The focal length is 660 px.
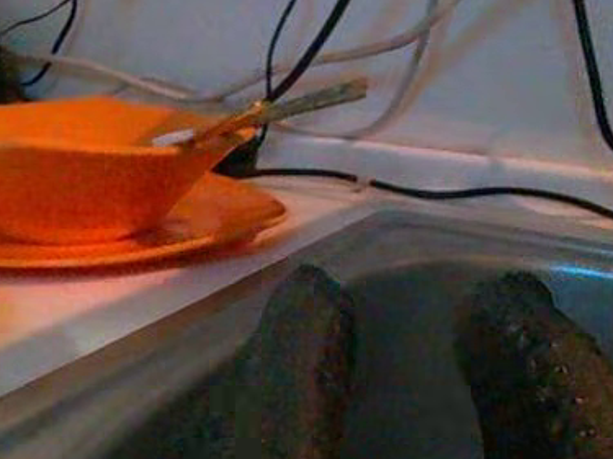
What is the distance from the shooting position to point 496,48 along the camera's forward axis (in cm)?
44.7

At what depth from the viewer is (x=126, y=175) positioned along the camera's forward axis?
316 millimetres

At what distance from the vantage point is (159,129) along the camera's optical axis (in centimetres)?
44.4

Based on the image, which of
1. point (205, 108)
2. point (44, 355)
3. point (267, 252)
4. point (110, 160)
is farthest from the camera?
point (205, 108)

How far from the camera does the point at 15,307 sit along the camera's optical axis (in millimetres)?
285

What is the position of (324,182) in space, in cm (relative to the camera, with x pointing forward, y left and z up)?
(52.4, -1.5, 3.8)

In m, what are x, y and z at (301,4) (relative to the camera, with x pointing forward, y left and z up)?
(0.503, 0.003, 0.173)

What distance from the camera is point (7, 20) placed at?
0.687m

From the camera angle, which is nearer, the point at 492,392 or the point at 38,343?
the point at 492,392

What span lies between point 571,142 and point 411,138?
4.81 inches

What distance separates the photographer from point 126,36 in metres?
0.606

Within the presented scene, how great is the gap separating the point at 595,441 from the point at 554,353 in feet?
0.043

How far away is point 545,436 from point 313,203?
407 mm

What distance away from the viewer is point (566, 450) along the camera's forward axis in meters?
0.062

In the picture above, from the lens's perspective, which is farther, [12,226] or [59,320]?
[12,226]

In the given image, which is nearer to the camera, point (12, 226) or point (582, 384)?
point (582, 384)

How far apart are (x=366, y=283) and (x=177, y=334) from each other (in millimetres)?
121

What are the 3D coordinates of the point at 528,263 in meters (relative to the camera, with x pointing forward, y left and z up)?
(0.381, -0.135, -0.021)

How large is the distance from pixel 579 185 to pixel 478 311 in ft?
1.284

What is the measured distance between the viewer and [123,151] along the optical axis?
30.0 cm

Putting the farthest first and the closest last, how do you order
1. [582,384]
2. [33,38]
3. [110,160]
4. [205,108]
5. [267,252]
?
[33,38] → [205,108] → [267,252] → [110,160] → [582,384]

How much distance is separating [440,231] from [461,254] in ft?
0.116

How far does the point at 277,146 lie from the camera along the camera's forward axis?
54.5 centimetres
